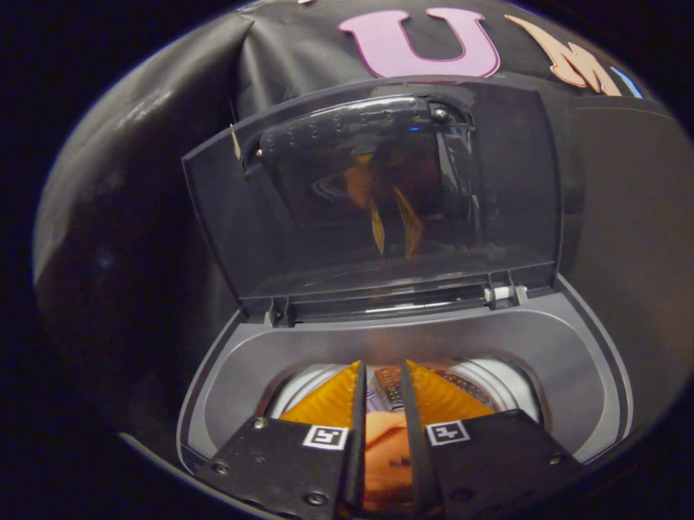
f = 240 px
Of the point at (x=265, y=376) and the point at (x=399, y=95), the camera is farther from the point at (x=265, y=376).
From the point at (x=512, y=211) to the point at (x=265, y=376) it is 0.314 m.
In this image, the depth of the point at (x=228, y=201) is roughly 0.211 m.
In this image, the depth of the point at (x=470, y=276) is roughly 0.201 m.
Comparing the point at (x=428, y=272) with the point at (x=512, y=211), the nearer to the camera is the point at (x=512, y=211).
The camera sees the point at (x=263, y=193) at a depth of 0.200 m.
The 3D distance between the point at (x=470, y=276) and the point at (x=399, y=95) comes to 0.195 m.
